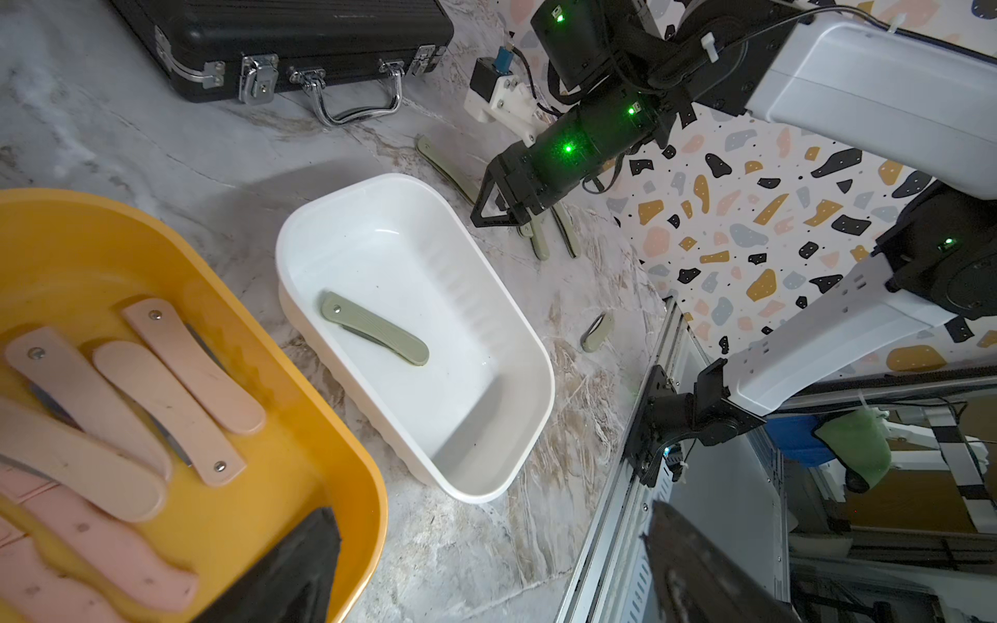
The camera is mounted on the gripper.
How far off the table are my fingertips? approx. 206 mm
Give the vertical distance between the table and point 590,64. approx. 199 mm
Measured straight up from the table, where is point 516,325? approx. 55 mm
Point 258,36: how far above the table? approx. 59 mm
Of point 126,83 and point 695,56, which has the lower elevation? point 126,83
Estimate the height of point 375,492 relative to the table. approx. 64 mm
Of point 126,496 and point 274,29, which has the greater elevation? point 274,29
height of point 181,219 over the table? approx. 0 mm
